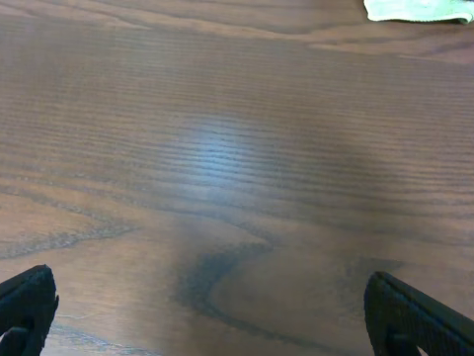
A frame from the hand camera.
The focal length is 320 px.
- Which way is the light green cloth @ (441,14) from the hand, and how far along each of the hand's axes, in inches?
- Right 8.3 in, up 3.4 in, forward 9.9 in
